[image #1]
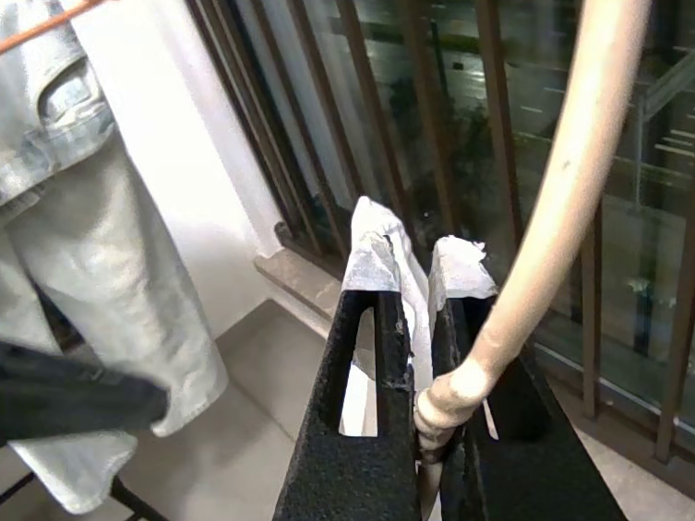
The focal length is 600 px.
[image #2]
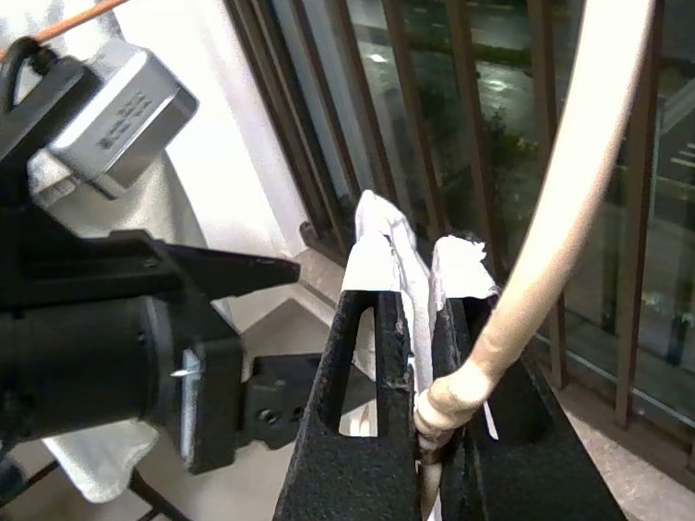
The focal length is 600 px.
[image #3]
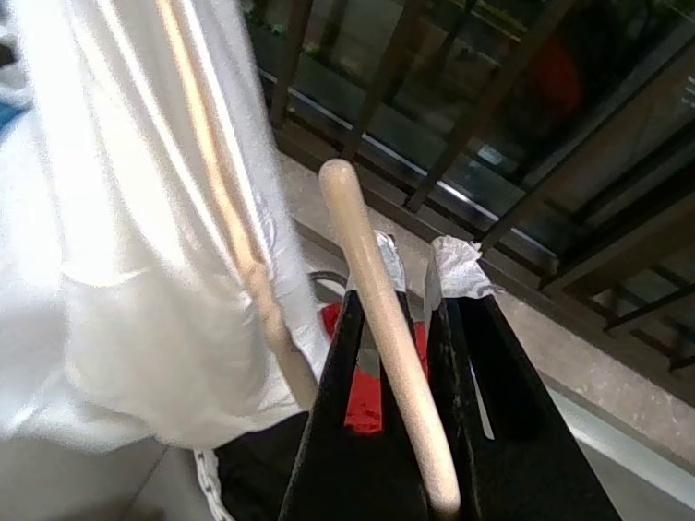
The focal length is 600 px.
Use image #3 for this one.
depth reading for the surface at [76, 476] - 1.029 m
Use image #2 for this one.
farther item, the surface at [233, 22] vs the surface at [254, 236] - The surface at [254, 236]
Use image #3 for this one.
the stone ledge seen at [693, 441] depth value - 0.950 m
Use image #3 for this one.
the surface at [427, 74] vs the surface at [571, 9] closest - The surface at [571, 9]
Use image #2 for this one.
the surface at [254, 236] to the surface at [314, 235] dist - 0.192 m
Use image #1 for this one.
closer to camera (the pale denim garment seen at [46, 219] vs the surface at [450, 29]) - The surface at [450, 29]
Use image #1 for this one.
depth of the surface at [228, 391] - 1.773 m
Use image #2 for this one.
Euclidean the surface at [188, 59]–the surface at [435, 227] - 0.658 m
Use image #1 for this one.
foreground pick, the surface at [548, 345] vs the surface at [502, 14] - The surface at [502, 14]
